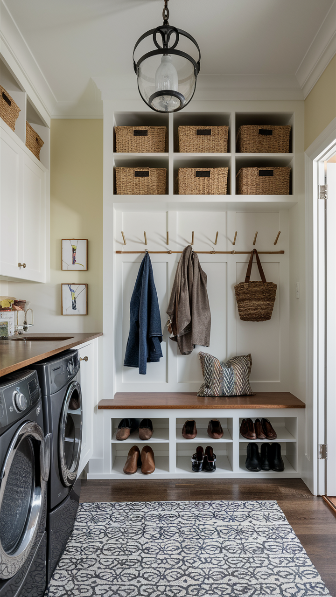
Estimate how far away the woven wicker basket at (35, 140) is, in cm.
253.7
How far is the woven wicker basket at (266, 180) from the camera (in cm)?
249.8
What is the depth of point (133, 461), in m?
2.383
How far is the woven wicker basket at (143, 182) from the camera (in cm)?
249.4
